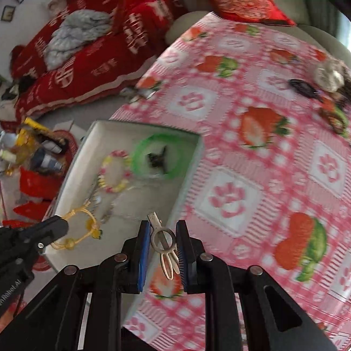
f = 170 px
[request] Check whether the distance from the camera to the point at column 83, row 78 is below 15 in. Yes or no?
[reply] no
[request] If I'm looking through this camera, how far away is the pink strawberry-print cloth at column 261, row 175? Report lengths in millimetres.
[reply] About 201 mm.
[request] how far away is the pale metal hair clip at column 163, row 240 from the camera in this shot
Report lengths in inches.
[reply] It's 4.7 in away.
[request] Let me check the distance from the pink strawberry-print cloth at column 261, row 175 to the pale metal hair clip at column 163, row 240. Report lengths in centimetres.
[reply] 15.5 cm
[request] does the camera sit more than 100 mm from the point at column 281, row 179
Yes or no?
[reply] yes
